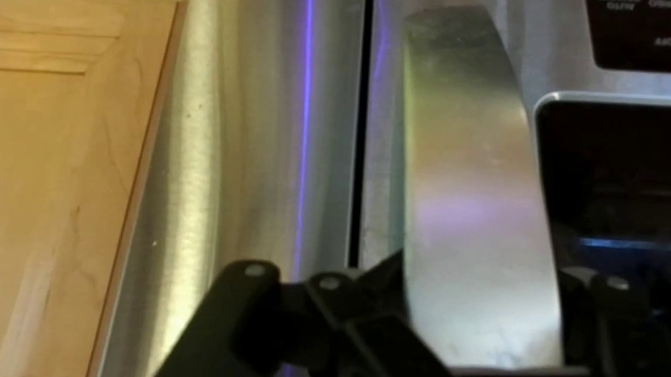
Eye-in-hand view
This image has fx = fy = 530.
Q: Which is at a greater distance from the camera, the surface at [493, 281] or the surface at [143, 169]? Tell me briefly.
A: The surface at [143, 169] is more distant.
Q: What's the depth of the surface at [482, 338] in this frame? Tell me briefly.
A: Around 12.5 cm.
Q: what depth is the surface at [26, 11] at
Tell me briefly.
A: The surface at [26, 11] sits about 33.0 cm away.
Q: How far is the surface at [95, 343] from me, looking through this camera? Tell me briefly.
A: Around 26.1 cm.
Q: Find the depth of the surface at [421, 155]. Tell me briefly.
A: It's about 15.6 cm away.
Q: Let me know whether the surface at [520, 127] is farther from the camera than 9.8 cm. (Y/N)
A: Y.
